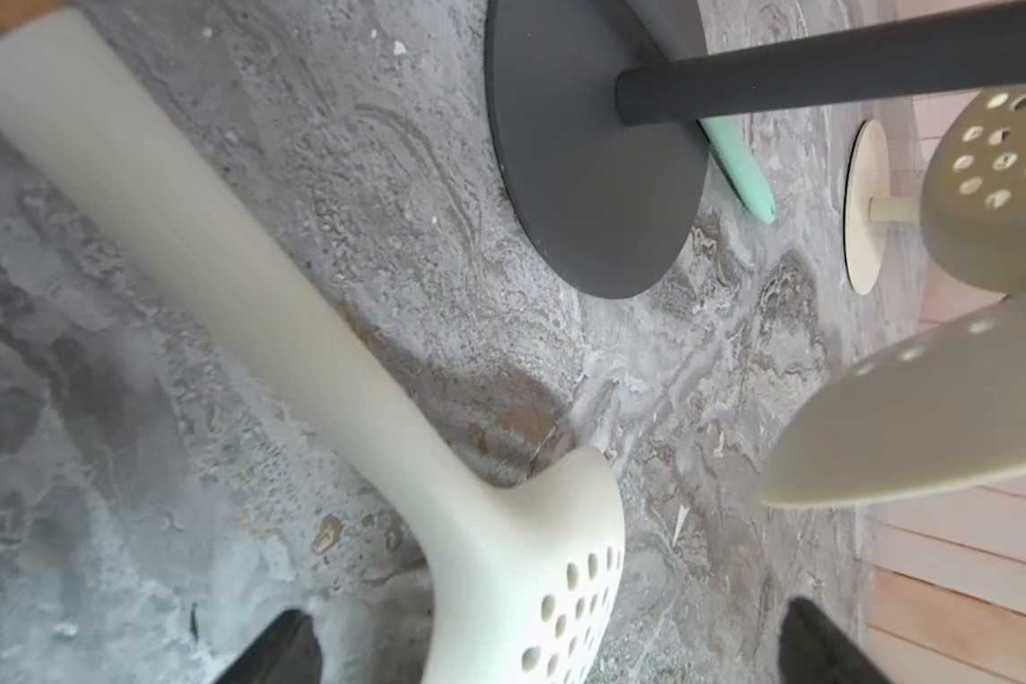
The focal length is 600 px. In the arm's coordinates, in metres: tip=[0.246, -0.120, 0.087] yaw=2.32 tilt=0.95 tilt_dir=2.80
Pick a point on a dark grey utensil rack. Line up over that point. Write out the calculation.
Dark grey utensil rack: at (591, 130)
Going straight down, the gripper lands at: (419, 560)
Gap right in the picture ≈ 0.098 m
Gap up in the picture ≈ 0.091 m
Picture right, in the arm's axes = (cos(yaw), sin(yaw)) = (cos(2.32), sin(2.32)) = (-0.681, 0.732)
Picture up, in the arm's axes = (-sin(yaw), cos(yaw)) = (-0.732, -0.681)
Move = gap right × picture right + gap up × picture up = 0.098 × (-0.681, 0.732) + 0.091 × (-0.732, -0.681) = (-0.133, 0.010) m
Target = tip + move = (0.246, -0.120) + (-0.133, 0.010) = (0.113, -0.110) m
Length of the move = √((-0.133)² + 0.010²) = 0.133 m
Lined up before moving (within 0.02 m)? 0.133 ≥ 0.02, so no
